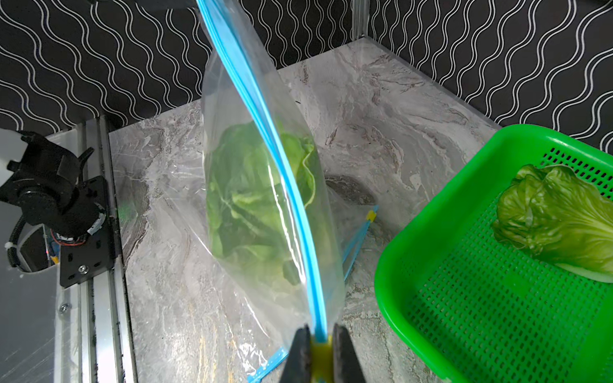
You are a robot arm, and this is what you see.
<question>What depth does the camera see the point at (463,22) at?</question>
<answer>55.1 cm</answer>
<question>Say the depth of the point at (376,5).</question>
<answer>76.5 cm</answer>
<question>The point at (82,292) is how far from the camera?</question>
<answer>42.8 cm</answer>
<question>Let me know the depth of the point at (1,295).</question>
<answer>43.6 cm</answer>
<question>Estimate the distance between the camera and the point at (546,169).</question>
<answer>34.0 cm</answer>
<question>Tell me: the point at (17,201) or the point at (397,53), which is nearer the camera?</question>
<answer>the point at (17,201)</answer>
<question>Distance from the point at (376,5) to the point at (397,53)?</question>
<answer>13.9 cm</answer>
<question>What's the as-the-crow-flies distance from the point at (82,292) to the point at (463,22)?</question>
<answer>81.4 cm</answer>
